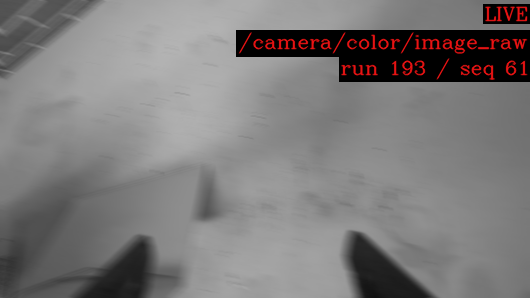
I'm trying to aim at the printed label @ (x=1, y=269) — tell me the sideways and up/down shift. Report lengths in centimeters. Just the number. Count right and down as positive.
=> [-36.1, +23.2]
